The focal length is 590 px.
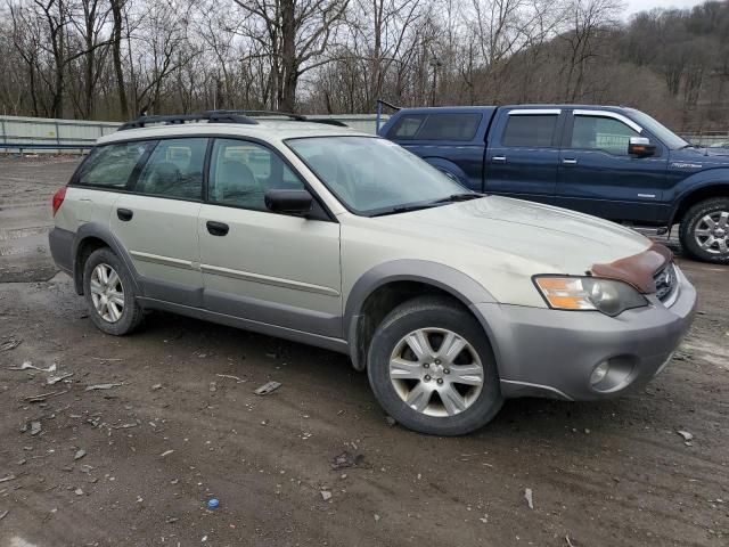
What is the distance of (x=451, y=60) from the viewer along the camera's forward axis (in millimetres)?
34844

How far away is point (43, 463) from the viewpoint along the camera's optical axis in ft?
9.66

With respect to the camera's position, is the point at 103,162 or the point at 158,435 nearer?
the point at 158,435

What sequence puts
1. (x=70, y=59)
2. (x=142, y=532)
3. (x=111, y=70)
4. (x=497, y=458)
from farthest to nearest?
(x=111, y=70)
(x=70, y=59)
(x=497, y=458)
(x=142, y=532)

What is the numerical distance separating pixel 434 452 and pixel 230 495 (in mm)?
1023

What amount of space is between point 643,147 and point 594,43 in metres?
41.8

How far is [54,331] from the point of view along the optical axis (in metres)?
4.86

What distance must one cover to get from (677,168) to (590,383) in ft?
18.1

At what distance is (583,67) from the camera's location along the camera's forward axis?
43.5 meters

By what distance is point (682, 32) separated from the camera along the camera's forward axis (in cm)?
7088

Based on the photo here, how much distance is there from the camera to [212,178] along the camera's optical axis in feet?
13.1

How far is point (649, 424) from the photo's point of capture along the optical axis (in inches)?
129

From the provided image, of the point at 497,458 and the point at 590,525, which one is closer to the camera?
the point at 590,525

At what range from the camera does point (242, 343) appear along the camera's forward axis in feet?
14.9

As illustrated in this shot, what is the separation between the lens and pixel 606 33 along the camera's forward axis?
43.8 meters

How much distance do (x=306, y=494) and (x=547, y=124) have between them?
6.57m

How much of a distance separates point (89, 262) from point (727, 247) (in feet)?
23.3

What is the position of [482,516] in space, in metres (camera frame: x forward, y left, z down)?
(2.52, -0.51, 1.05)

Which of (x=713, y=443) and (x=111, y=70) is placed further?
(x=111, y=70)

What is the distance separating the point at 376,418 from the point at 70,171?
73.1 ft

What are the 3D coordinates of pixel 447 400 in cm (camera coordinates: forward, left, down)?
(306, -43, 66)

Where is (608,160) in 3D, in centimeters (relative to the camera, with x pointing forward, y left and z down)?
(742, -309, -143)

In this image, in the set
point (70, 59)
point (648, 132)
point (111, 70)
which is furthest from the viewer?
point (111, 70)
